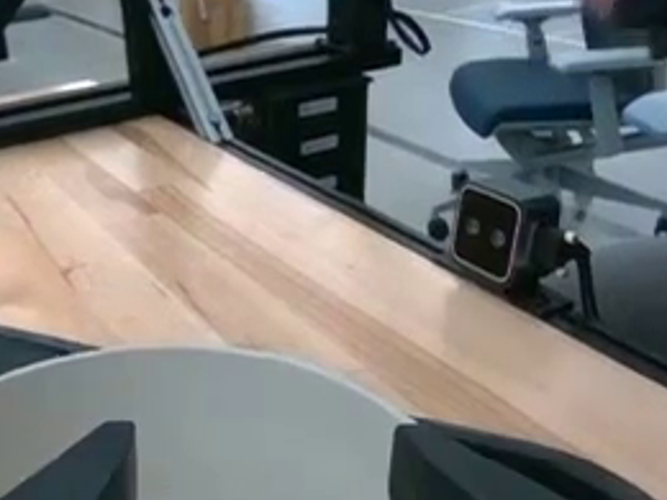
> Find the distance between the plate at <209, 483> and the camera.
~29.6 centimeters.
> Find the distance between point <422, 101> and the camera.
~308.7 centimeters.
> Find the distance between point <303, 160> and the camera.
~86.0 centimeters.
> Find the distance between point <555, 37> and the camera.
~252.0 centimeters.
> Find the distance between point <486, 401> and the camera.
~37.5 centimeters.
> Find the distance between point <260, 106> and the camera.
~81.2 centimeters.
